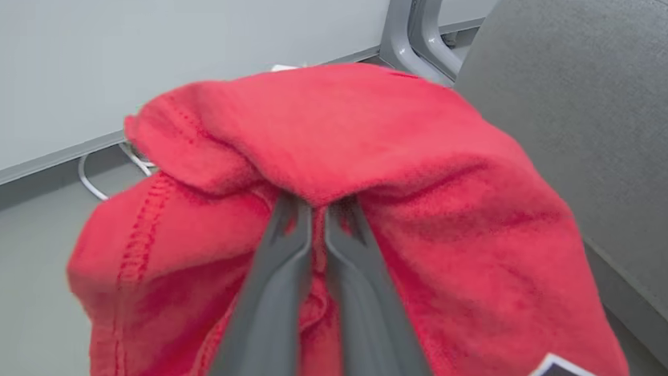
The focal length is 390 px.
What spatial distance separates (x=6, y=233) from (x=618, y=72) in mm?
707

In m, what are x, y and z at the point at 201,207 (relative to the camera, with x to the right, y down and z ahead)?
(-0.035, 0.005, 0.104)

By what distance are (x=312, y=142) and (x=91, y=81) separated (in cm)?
45.6

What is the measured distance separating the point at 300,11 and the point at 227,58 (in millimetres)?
123

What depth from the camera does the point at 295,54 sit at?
0.589 meters

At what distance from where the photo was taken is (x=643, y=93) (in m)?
0.320

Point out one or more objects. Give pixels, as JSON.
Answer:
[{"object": "bright red numbered jersey", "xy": [424, 187]}]

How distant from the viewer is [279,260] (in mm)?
74

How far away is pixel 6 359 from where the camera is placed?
408 millimetres

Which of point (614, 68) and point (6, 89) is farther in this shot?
point (6, 89)

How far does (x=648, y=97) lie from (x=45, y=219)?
68.3cm

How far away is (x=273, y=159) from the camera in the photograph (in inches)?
3.62

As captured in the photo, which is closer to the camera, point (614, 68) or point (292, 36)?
point (614, 68)

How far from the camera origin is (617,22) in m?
0.327

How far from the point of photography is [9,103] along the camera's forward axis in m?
0.405

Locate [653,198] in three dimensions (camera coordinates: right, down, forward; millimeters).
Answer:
(278, 9, 339)

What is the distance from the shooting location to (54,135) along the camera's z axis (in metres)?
0.461

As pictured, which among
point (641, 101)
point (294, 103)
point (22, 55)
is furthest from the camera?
point (22, 55)
